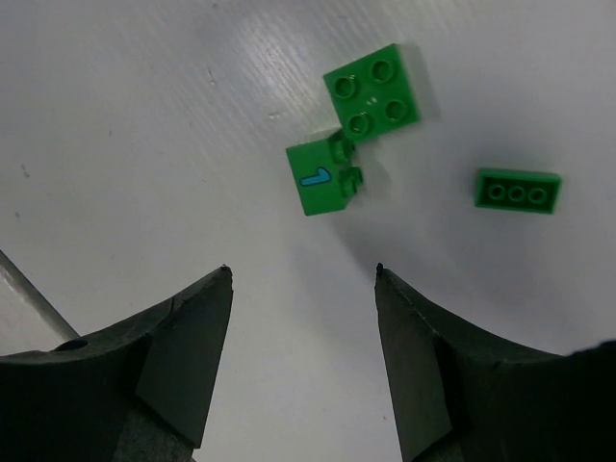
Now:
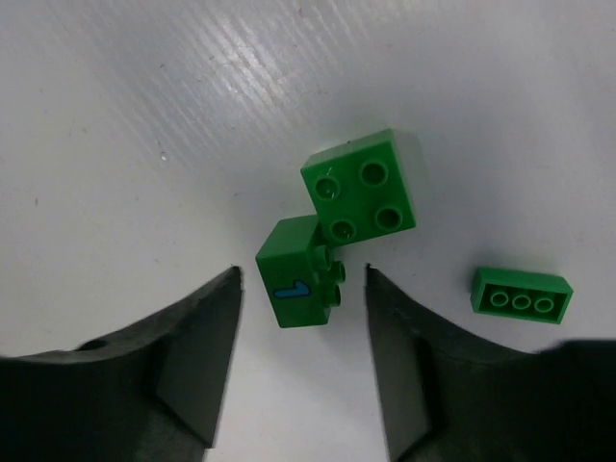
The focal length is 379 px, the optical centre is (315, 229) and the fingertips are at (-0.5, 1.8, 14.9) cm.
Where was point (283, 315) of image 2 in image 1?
[308, 202]
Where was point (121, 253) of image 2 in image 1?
[176, 176]
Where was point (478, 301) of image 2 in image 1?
[478, 195]
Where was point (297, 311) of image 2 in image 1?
[320, 197]
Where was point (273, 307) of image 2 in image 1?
[300, 195]
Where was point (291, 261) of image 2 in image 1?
[314, 150]
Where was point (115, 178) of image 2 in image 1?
[173, 106]
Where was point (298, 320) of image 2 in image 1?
[321, 206]
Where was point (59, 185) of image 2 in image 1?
[128, 116]
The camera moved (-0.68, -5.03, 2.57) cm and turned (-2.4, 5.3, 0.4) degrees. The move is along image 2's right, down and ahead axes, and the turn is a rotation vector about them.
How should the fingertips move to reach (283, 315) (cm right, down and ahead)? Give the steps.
Same point in image 1: (308, 202)
Lens distortion: small
Corrected for the turn = (308, 202) rotated by (2.4, -5.3, -0.4) degrees = (272, 186)
Parallax in y = 186 - 315 = -129 px
Pixels from centre = 186 - 229 = -43 px
Depth = (focal length × move down - pixels from centre × move ahead) / parallax = (379 × (-5.03) - (-43) × 2.57) / (-129) = (-1906.37 - (-110.51)) / (-129) = -1795.86 / (-129) = 13.9 cm
Right of the camera = (x - centre x) × depth / focal length = (283 - 315) × 13.9 / 379 = -1.2 cm
Down from the camera = (y - centre y) × depth / focal length = (315 - 229) × 13.9 / 379 = 3.2 cm
From the fingertips = (right, down, depth) - fingertips = (-1.2, 3.2, 13.9) - (-0.5, 1.8, 14.9) = (-0.7, 1.4, -1.0) cm
Would the fingertips close on that exact spot? yes
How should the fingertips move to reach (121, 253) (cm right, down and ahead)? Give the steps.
Same point in image 1: (176, 176)
Lens distortion: small
Corrected for the turn = (176, 176) rotated by (2.4, -5.3, -0.4) degrees = (133, 158)
Parallax in y = 158 - 253 = -95 px
Pixels from centre = 158 - 229 = -71 px
Depth = (focal length × move down - pixels from centre × move ahead) / parallax = (379 × (-5.03) - (-71) × 2.57) / (-95) = (-1906.37 - (-182.47)) / (-95) = -1723.9 / (-95) = 18.1 cm
Right of the camera = (x - centre x) × depth / focal length = (121 - 315) × 18.1 / 379 = -9.3 cm
Down from the camera = (y - centre y) × depth / focal length = (253 - 229) × 18.1 / 379 = 1.1 cm
From the fingertips = (right, down, depth) - fingertips = (-9.3, 1.1, 18.1) - (-0.5, 1.8, 14.9) = (-8.8, -0.7, 3.2) cm
Would the fingertips close on that exact spot? no
